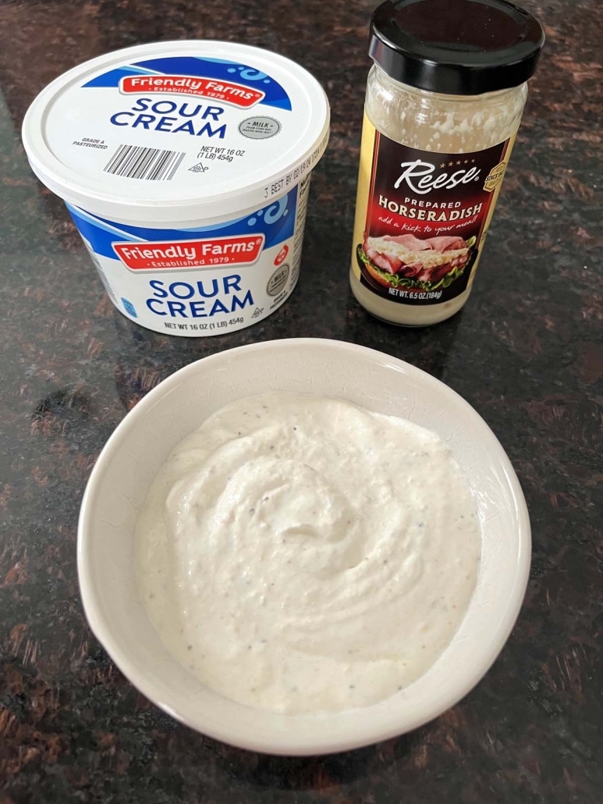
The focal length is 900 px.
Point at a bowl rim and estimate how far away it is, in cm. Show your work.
Position in the image: (289, 736)
Endpoints: (80, 531), (518, 614)
Size in the image = √((518 − 80)² + (614 − 531)²) = 446 px
True size ≈ 13.6 cm
Depth = focal length × true size ÷ size in the image = 900 × 13.6 ÷ 446 = 27.4 cm
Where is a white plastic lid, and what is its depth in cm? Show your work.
Position in the image: (177, 130)
Endpoints: (25, 142), (326, 118)
Size in the image = √((326 − 25)² + (142 − 118)²) = 302 px
True size ≈ 12.4 cm
Depth = focal length × true size ÷ size in the image = 900 × 12.4 ÷ 302 = 37.0 cm
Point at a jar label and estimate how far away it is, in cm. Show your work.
Position in the image: (423, 217)
Endpoints: (391, 300), (445, 154)
Size in the image = √((445 − 391)² + (300 − 154)²) = 156 px
True size ≈ 6.2 cm
Depth = focal length × true size ÷ size in the image = 900 × 6.2 ÷ 156 = 35.8 cm
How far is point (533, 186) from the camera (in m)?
0.487
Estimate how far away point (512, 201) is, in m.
0.478
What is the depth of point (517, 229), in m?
0.464
